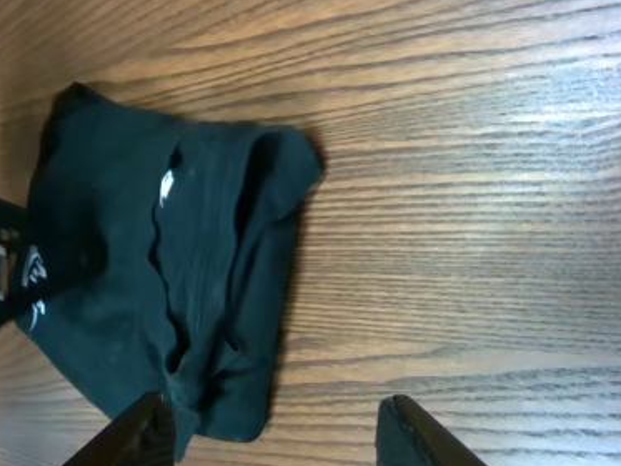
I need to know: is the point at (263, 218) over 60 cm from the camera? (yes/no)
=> No.
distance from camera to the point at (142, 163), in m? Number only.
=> 0.275
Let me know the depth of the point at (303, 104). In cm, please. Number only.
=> 26.2
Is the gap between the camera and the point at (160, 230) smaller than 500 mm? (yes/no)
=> Yes.
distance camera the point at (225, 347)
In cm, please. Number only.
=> 26.4
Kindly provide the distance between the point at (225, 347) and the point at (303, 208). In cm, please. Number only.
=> 7.8
